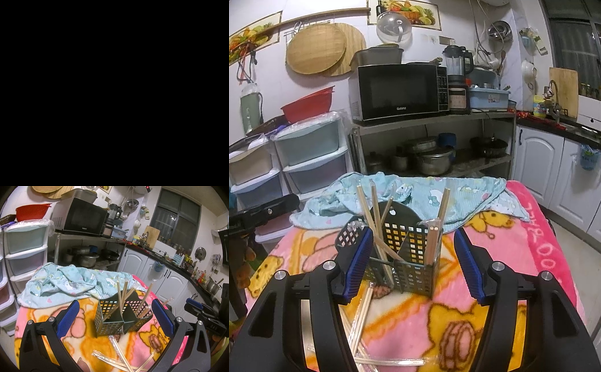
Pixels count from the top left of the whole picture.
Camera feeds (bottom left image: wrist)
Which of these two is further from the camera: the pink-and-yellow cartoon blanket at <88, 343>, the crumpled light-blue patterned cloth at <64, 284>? The crumpled light-blue patterned cloth
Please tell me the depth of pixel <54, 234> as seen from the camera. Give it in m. Approx. 0.444 meters
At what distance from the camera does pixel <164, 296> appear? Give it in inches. Approx. 54.3 inches
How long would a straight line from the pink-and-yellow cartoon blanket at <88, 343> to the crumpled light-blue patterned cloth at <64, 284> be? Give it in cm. Approx. 28.1 centimeters
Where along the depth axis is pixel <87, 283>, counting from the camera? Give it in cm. Approx. 39.9 centimeters
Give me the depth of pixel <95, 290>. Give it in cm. Approx. 42.5 centimeters
